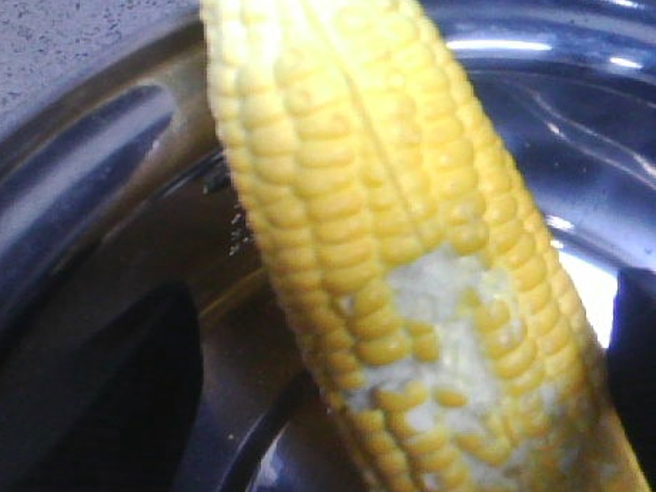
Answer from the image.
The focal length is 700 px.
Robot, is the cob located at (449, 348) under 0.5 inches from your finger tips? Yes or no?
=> No.
